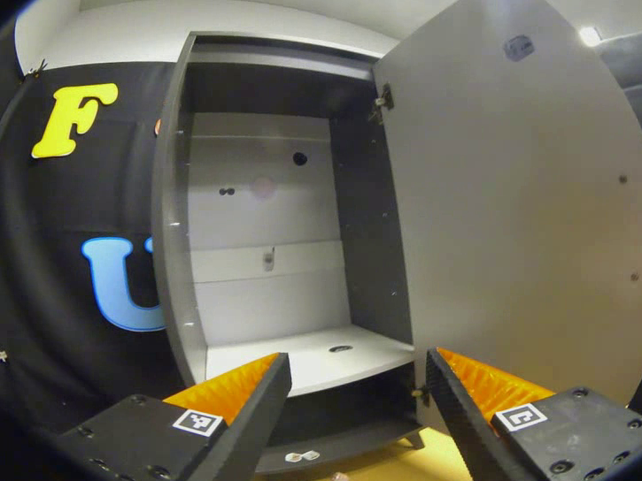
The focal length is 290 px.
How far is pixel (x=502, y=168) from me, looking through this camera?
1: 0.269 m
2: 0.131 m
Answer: 1
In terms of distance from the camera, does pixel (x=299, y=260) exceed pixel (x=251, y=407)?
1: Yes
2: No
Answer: 1
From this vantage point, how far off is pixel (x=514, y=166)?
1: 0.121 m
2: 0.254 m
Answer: 2
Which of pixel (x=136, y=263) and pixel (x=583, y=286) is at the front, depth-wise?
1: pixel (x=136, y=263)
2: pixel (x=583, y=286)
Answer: 2
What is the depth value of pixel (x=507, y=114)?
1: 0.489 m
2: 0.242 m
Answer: 2
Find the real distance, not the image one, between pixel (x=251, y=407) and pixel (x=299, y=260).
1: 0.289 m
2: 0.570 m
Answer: 2
